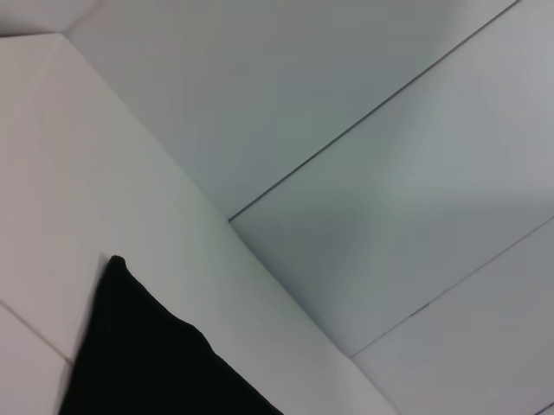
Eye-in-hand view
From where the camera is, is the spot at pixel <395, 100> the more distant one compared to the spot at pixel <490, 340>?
nope
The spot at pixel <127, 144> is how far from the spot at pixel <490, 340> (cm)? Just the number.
78.5
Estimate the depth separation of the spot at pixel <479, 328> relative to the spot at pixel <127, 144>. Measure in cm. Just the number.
31.8
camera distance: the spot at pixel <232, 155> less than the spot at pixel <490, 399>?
yep
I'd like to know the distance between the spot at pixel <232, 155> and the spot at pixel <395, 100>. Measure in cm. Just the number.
28.6
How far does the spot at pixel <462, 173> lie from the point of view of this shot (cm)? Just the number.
93.3
